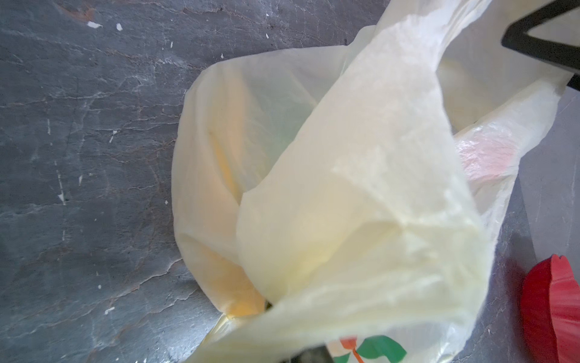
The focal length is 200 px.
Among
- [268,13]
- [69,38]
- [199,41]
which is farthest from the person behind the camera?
[268,13]

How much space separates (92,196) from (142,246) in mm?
42

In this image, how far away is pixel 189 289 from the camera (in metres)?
0.142

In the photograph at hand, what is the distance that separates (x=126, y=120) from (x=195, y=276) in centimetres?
11.3

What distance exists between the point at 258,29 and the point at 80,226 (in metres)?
0.210

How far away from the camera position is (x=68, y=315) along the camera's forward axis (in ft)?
0.372

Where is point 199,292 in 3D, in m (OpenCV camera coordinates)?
(-0.065, 0.079, 0.146)

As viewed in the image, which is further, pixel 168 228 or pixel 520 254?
pixel 520 254

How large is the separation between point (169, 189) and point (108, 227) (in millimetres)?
39

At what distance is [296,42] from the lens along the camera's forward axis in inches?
9.00

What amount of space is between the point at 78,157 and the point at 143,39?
0.305 ft

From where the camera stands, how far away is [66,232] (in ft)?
0.389

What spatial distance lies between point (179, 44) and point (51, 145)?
108mm

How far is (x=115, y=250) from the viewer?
12.7 cm

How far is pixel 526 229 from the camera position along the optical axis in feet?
1.586

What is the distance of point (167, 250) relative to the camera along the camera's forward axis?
0.140 metres

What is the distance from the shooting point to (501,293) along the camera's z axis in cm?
36.6

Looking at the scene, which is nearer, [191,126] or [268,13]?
[191,126]

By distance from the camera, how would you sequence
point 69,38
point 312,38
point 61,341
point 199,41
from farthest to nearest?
point 312,38
point 199,41
point 69,38
point 61,341

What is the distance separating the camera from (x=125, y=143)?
0.456ft

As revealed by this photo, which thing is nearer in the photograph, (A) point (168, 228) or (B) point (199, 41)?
(A) point (168, 228)

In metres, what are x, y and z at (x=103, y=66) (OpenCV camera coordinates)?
(-0.129, -0.069, 0.140)

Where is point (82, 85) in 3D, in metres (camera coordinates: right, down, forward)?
(-0.137, -0.054, 0.133)
